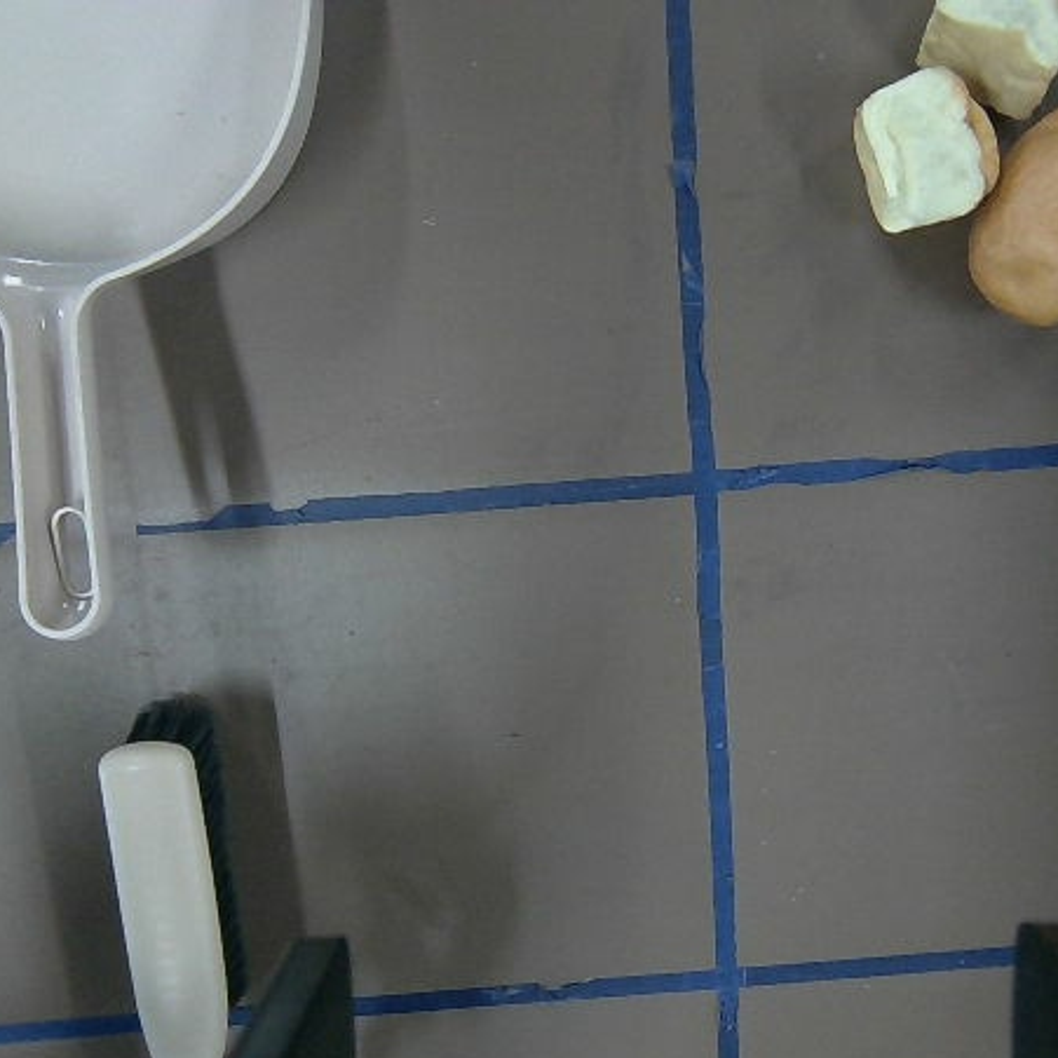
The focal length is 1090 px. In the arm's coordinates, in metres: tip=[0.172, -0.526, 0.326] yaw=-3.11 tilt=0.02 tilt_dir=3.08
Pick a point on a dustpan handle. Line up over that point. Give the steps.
Dustpan handle: at (50, 364)
Where the gripper would land: (607, 609)
Offset right in the picture ≈ -0.208 m
Offset up in the picture ≈ 0.110 m
Picture right, in the arm's axes = (cos(yaw), sin(yaw)) = (cos(-3.11), sin(-3.11)) = (-1.000, -0.032)
Picture up, in the arm's axes = (-sin(yaw), cos(yaw)) = (0.032, -1.000)
Move = offset right × picture right + offset up × picture up = -0.208 × (-1.000, -0.032) + 0.110 × (0.032, -1.000) = (0.212, -0.103) m
Target = tip + move = (0.172, -0.526) + (0.212, -0.103) = (0.384, -0.629) m
Distance to move = √(0.212² + (-0.103)²) = 0.236 m
Lined up before the move (within 0.02 m)? 0.236 ≥ 0.02, so no
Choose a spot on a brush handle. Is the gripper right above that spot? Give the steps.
Brush handle: at (148, 780)
Where the gripper would land: (607, 609)
Offset right in the picture ≈ -0.189 m
Offset up in the picture ≈ -0.056 m
Picture right, in the arm's axes = (cos(yaw), sin(yaw)) = (cos(-3.11), sin(-3.11)) = (-1.000, -0.032)
Picture up, in the arm's axes = (-sin(yaw), cos(yaw)) = (0.032, -1.000)
Move = offset right × picture right + offset up × picture up = -0.189 × (-1.000, -0.032) + (-0.056) × (0.032, -1.000) = (0.187, 0.062) m
Target = tip + move = (0.172, -0.526) + (0.187, 0.062) = (0.359, -0.464) m
Distance to move = √(0.187² + 0.062²) = 0.197 m
Lined up (within 0.02 m)? 0.197 ≥ 0.02, so no
